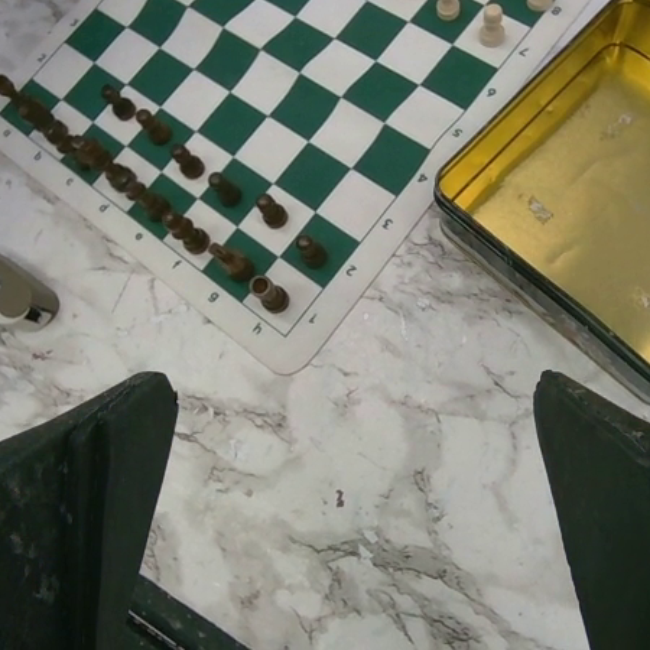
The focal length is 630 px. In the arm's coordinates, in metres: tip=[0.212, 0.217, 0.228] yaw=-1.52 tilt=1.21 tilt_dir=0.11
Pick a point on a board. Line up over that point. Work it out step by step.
Board: at (308, 75)
Going straight down, the gripper lands at: (430, 465)
Error right in the picture ≈ -0.073 m
Error up in the picture ≈ 0.261 m
Picture right, in the arm's axes = (cos(yaw), sin(yaw)) = (cos(-1.52), sin(-1.52)) = (0.051, -0.999)
Picture up, in the arm's axes = (-sin(yaw), cos(yaw)) = (0.999, 0.051)
Move = error right × picture right + error up × picture up = -0.073 × (0.051, -0.999) + 0.261 × (0.999, 0.051) = (0.257, 0.086) m
New position = tip + move = (0.212, 0.217) + (0.257, 0.086) = (0.469, 0.303) m
Distance to move = √(0.257² + 0.086²) = 0.271 m
Lined up to begin with (within 0.02 m)? 0.271 ≥ 0.02, so no
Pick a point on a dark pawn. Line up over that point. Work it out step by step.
Dark pawn: at (312, 252)
Going straight down, the gripper lands at: (430, 465)
Error right in the picture ≈ -0.064 m
Error up in the picture ≈ 0.124 m
Picture right, in the arm's axes = (cos(yaw), sin(yaw)) = (cos(-1.52), sin(-1.52)) = (0.051, -0.999)
Picture up, in the arm's axes = (-sin(yaw), cos(yaw)) = (0.999, 0.051)
Move = error right × picture right + error up × picture up = -0.064 × (0.051, -0.999) + 0.124 × (0.999, 0.051) = (0.121, 0.070) m
New position = tip + move = (0.212, 0.217) + (0.121, 0.070) = (0.333, 0.287) m
Distance to move = √(0.121² + 0.070²) = 0.140 m
Lined up to begin with (within 0.02 m)? 0.140 ≥ 0.02, so no
